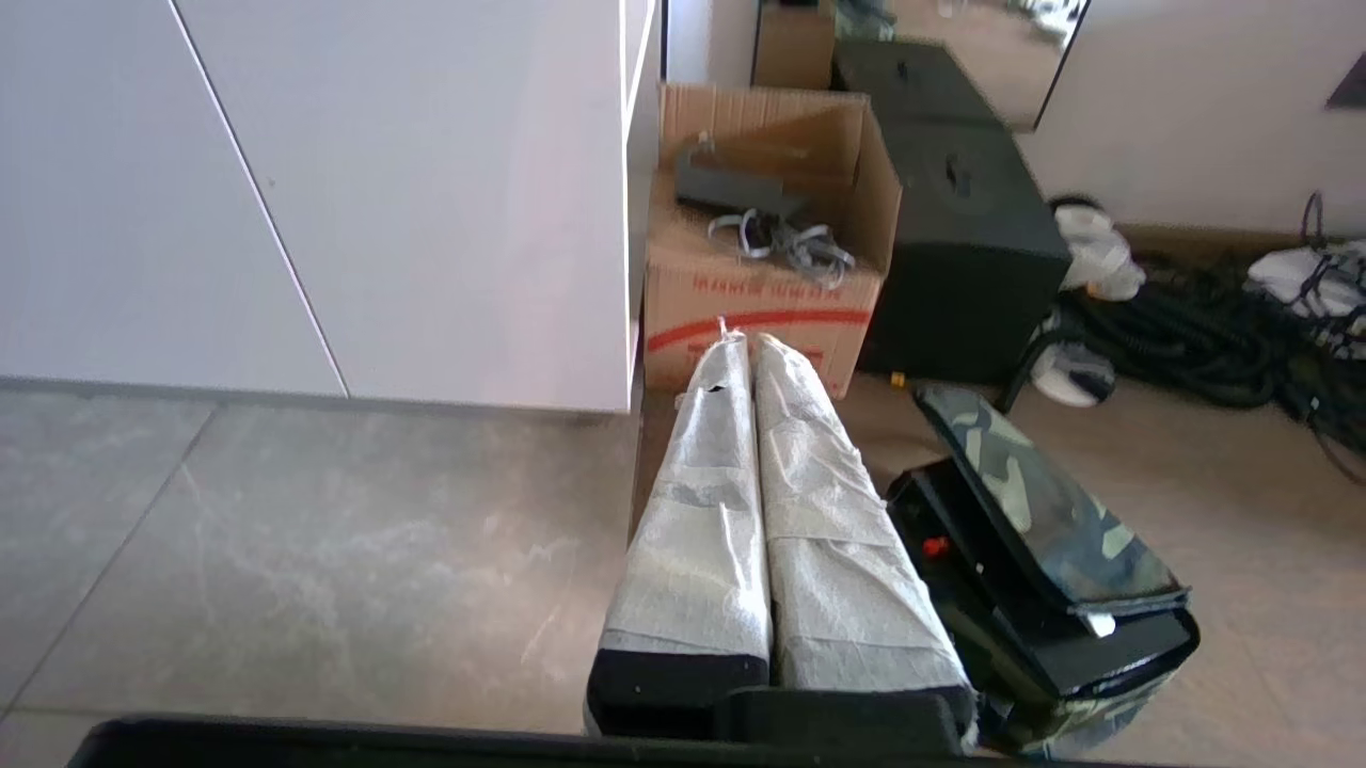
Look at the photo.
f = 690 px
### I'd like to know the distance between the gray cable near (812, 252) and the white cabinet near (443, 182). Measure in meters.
0.453 m

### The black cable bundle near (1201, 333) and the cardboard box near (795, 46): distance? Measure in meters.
0.835 m

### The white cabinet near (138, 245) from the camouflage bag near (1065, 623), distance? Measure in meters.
0.997 m

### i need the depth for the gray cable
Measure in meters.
0.867 m

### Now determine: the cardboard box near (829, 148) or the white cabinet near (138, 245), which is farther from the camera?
The cardboard box

